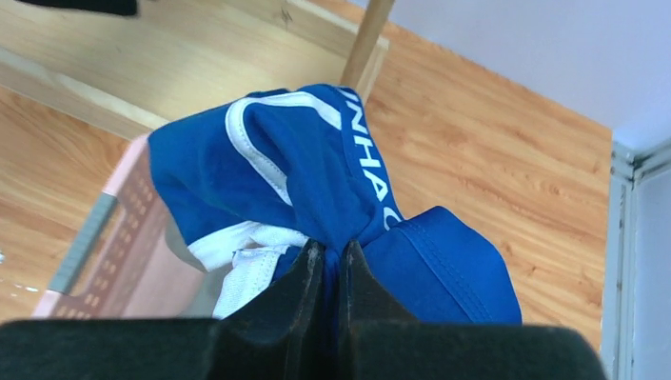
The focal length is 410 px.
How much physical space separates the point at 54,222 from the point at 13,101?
140 millimetres

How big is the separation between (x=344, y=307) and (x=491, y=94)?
1.865 feet

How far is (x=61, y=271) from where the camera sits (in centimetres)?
30.2

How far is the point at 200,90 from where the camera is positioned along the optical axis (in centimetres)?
47.5

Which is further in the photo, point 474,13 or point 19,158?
point 474,13

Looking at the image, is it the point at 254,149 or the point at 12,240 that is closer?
the point at 254,149

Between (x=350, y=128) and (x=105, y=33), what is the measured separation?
435 mm

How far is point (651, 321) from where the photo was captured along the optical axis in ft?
1.711

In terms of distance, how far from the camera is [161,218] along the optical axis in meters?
0.411

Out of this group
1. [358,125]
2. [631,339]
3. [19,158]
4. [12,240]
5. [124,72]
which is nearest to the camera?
[358,125]

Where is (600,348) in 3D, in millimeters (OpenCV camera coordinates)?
(318, 189, 471)

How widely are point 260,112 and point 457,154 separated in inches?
16.75

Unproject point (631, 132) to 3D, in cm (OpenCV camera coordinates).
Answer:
(45.4, -8.8, 60.5)

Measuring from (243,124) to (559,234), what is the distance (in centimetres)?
49.8

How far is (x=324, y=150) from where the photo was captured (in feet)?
0.503

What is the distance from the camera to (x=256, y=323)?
0.245 feet

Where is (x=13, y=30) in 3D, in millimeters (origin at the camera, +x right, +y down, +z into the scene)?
(-343, -170, 450)

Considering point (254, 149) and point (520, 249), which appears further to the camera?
point (520, 249)

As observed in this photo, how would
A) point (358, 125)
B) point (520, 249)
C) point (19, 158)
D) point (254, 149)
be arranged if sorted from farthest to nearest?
point (520, 249) → point (19, 158) → point (358, 125) → point (254, 149)

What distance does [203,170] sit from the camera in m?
0.152

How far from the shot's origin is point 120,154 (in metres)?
0.431

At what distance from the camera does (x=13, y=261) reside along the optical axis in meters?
0.372

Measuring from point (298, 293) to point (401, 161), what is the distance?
42.5 cm
